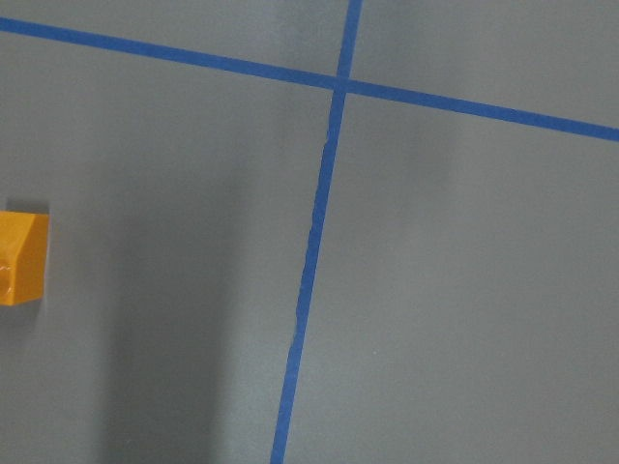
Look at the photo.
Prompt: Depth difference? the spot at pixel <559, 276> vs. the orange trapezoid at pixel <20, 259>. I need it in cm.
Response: 4.8

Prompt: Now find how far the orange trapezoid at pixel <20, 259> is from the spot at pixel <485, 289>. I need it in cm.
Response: 34.1

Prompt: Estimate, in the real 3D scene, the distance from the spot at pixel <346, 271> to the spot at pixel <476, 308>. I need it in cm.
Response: 10.7

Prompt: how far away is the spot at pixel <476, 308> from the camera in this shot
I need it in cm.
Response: 35.2

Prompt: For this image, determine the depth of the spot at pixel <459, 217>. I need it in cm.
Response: 35.1

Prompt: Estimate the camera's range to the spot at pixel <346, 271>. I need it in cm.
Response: 34.7

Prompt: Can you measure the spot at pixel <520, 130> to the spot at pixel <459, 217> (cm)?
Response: 8.4

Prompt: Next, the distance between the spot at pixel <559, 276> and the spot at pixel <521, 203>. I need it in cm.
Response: 6.6

